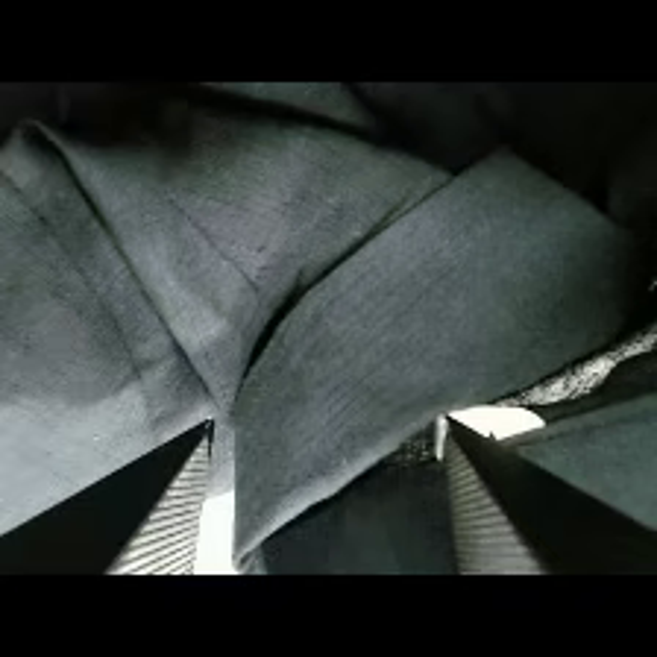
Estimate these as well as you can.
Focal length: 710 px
* **3D distance between pixel <180, 379> and pixel <382, 139> (cm):** 8
* **pixel <36, 438> distance to camera (cm):** 18
* **pixel <400, 224> camera range (cm):** 19
* **pixel <318, 133> / pixel <300, 329> distance (cm):** 5
